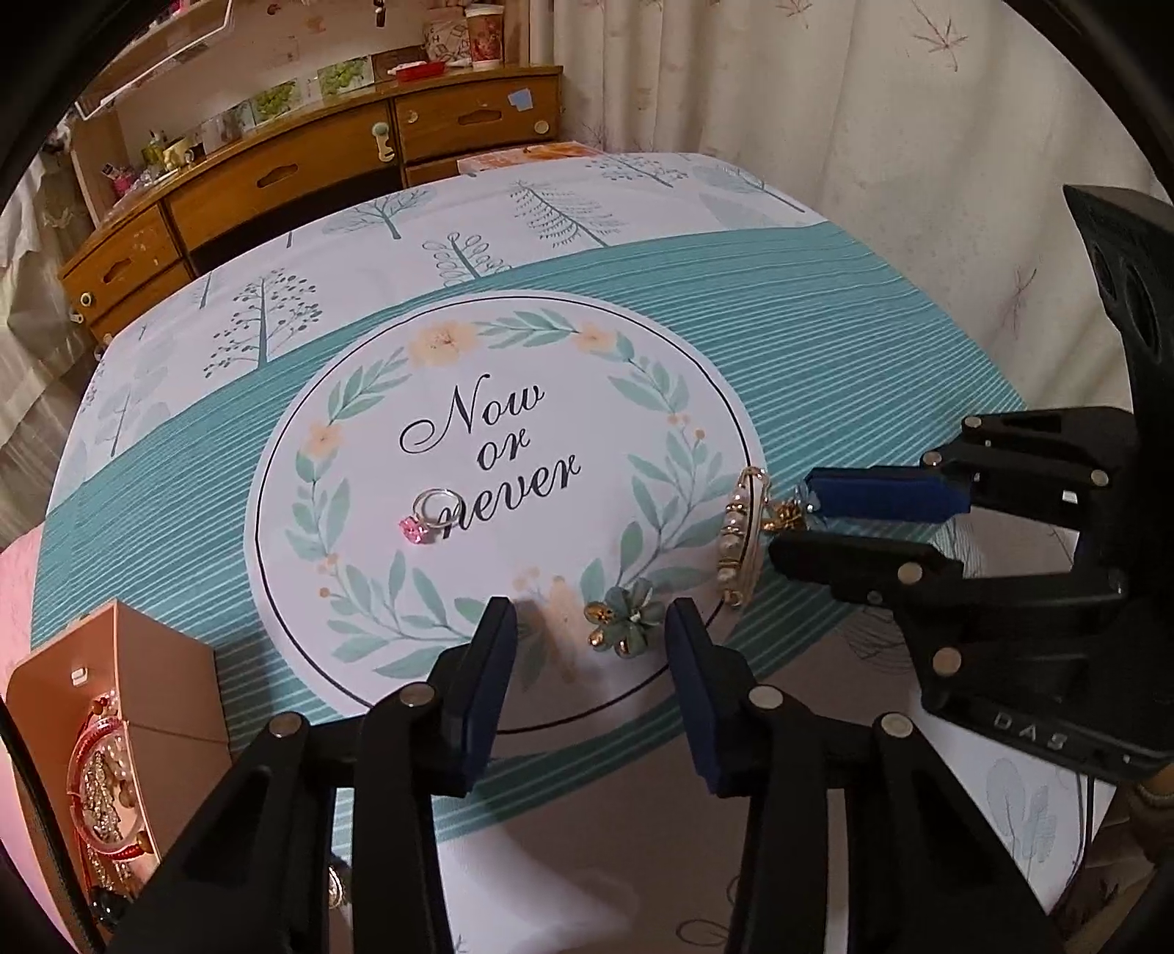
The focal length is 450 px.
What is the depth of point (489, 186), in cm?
29.8
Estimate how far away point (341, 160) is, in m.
0.582
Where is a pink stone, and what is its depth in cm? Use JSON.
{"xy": [434, 518], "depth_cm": 14.5}
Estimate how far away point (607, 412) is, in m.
0.169
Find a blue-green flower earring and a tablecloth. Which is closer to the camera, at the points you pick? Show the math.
Blue-green flower earring: at (621, 624), depth ≈ 12.7 cm
Tablecloth: at (844, 309), depth ≈ 22.3 cm
Compare the depths: 12.7 < 22.3
Closer to the camera: blue-green flower earring
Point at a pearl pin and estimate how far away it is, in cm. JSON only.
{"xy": [729, 541], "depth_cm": 14.1}
